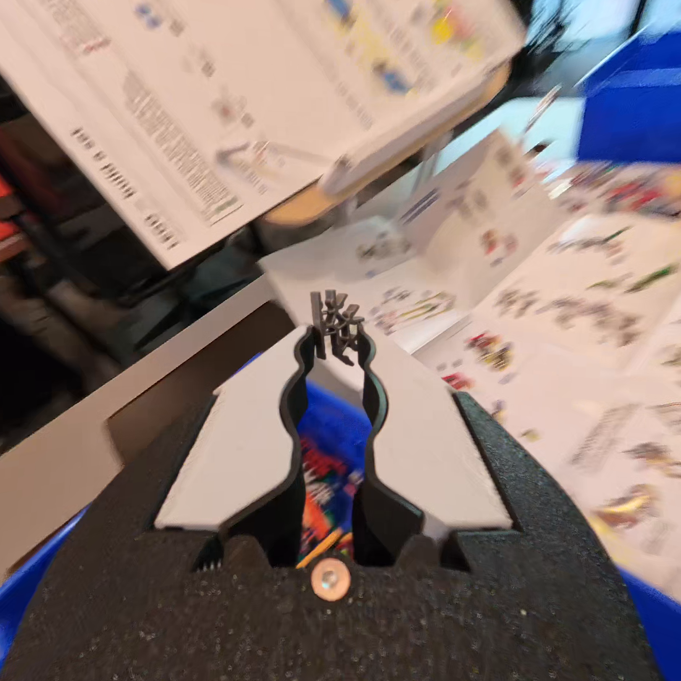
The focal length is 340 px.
In camera coordinates, the surface at (635, 162) has a depth of 0.48 m.
The camera depth at the surface at (562, 88) is 2.55 m.
Relative to the camera, the surface at (606, 133) sits at a depth of 0.48 m.
The camera sees the surface at (554, 17) at a depth of 2.73 m.
The surface at (200, 228) appears at a camera distance of 0.24 m.
The z-distance from the camera to the surface at (586, 50) is 2.90 m.
